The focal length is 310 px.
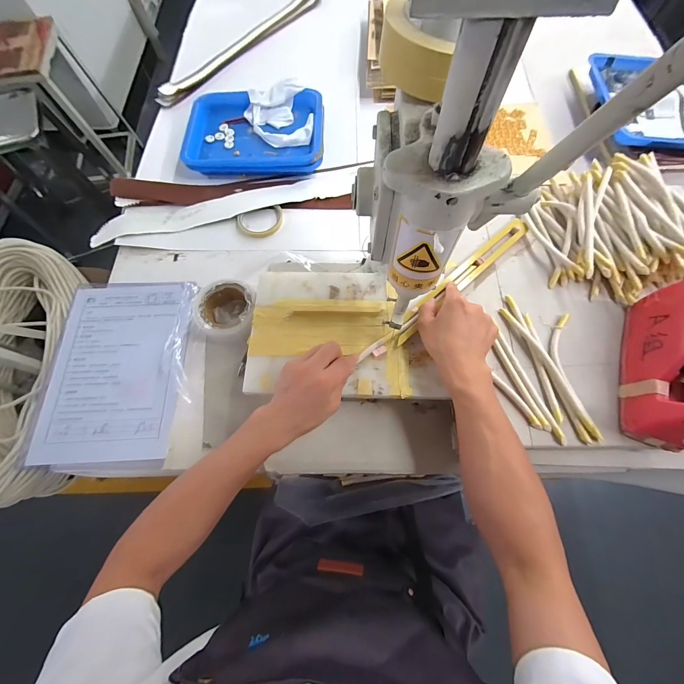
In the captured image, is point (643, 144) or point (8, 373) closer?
point (643, 144)

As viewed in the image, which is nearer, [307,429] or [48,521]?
[307,429]

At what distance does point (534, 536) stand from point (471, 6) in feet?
1.392

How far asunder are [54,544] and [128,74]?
2.239 metres

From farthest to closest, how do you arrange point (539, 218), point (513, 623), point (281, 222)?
point (281, 222), point (539, 218), point (513, 623)

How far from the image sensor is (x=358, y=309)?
1.554ft

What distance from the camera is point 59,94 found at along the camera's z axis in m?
1.125

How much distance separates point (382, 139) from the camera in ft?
0.839

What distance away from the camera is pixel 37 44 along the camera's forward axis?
1066 mm

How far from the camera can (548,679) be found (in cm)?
24.8

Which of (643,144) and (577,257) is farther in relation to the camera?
(643,144)

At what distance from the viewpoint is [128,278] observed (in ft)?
1.897

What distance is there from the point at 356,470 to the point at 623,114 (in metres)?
0.441

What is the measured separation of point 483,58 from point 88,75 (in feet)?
6.254

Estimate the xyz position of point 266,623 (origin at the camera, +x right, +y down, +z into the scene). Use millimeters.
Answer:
(-78, 289, 320)

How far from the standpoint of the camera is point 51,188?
4.463 feet

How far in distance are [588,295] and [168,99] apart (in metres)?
0.934

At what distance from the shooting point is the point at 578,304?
0.473m

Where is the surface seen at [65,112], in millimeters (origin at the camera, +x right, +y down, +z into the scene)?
(-1039, -861, 1170)

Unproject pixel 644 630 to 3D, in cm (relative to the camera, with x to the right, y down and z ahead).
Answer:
(99.1, 94.5, 102.2)

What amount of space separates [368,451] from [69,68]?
6.060 feet

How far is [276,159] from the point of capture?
2.109ft

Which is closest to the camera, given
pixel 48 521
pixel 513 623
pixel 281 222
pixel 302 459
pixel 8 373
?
pixel 513 623
